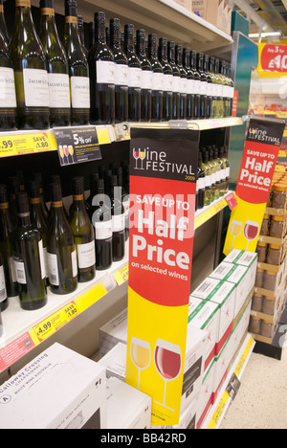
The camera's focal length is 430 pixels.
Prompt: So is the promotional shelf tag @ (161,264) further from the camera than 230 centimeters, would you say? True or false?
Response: False

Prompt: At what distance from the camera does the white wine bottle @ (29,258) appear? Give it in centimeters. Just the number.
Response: 108.3

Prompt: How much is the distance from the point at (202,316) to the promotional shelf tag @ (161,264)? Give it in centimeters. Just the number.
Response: 57.9

